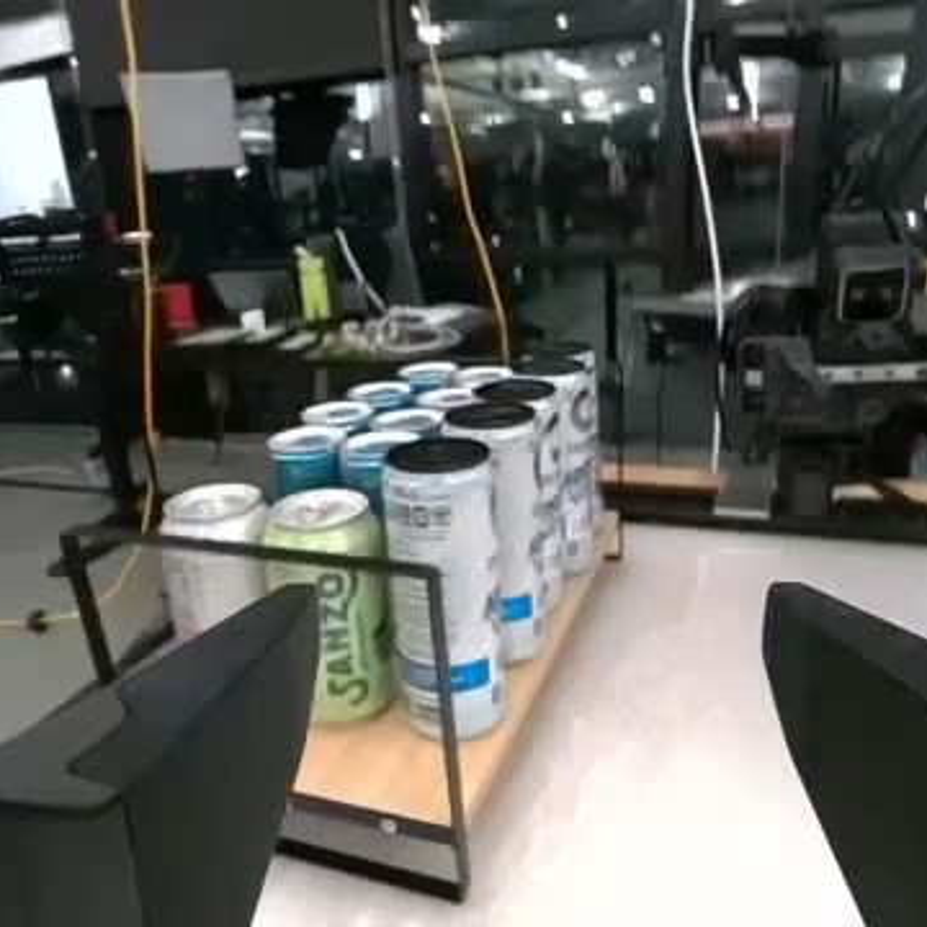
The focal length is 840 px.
Moving straight along its axis, the tool tip reaches the level of the green can at 323,518 after 31.2 centimeters.
The axial distance from the jaws to the white can at 220,513 is 32.3 centimeters.
To be in line with the green can at 323,518, the fingertips should slide 8.3 centimeters left.
Relative to the jaws, the side-to-side position of the white can at 220,513 is 14.1 centimeters left.
